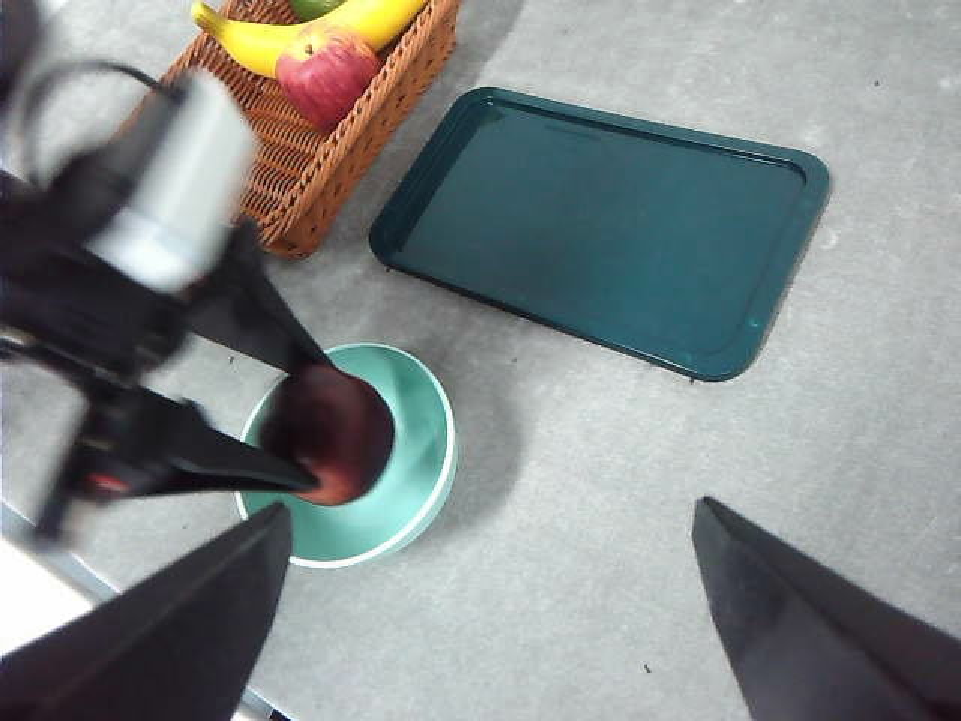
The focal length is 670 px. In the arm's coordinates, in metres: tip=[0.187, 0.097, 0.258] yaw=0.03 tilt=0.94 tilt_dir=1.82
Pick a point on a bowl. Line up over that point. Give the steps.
Bowl: at (421, 451)
Spot straight below the gripper: (632, 672)
Gap right in the picture ≈ -0.106 m
Gap up in the picture ≈ 0.113 m
Picture right, in the arm's axes = (cos(yaw), sin(yaw)) = (cos(0.03), sin(0.03)) = (1.000, 0.030)
Picture up, in the arm's axes = (-sin(yaw), cos(yaw)) = (-0.030, 1.000)
Move = gap right · picture right + gap up · picture up = -0.106 · (1.000, 0.030) + 0.113 · (-0.030, 1.000) = (-0.109, 0.110) m
Target = tip + move = (0.187, 0.097) + (-0.109, 0.110) = (0.078, 0.207) m
Length of the move = √((-0.109)² + 0.110²) = 0.155 m
Lined up before moving (within 0.02 m)? 0.155 ≥ 0.02, so no
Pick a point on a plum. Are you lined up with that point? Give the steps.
Plum: at (332, 431)
Spot straight below the gripper: (632, 672)
Gap right in the picture ≈ -0.112 m
Gap up in the picture ≈ 0.088 m
Picture right, in the arm's axes = (cos(yaw), sin(yaw)) = (cos(0.03), sin(0.03)) = (1.000, 0.030)
Picture up, in the arm's axes = (-sin(yaw), cos(yaw)) = (-0.030, 1.000)
Move = gap right · picture right + gap up · picture up = -0.112 · (1.000, 0.030) + 0.088 · (-0.030, 1.000) = (-0.115, 0.085) m
Target = tip + move = (0.187, 0.097) + (-0.115, 0.085) = (0.072, 0.182) m
Length of the move = √((-0.115)² + 0.085²) = 0.143 m
Lined up (within 0.02 m)? 0.143 ≥ 0.02, so no
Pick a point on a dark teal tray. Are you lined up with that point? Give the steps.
Dark teal tray: at (601, 224)
Spot straight below the gripper: (632, 672)
Gap right in the picture ≈ 0.007 m, ignoring height (the point only appears left of the landing spot because of the viewpoint)
Gap up in the picture ≈ 0.260 m
Picture right, in the arm's axes = (cos(yaw), sin(yaw)) = (cos(0.03), sin(0.03)) = (1.000, 0.030)
Picture up, in the arm's axes = (-sin(yaw), cos(yaw)) = (-0.030, 1.000)
Move = gap right · picture right + gap up · picture up = 0.007 · (1.000, 0.030) + 0.260 · (-0.030, 1.000) = (-0.001, 0.260) m
Target = tip + move = (0.187, 0.097) + (-0.001, 0.260) = (0.186, 0.357) m
Length of the move = √((-0.001)² + 0.260²) = 0.260 m
Lined up (within 0.02 m)? 0.260 ≥ 0.02, so no
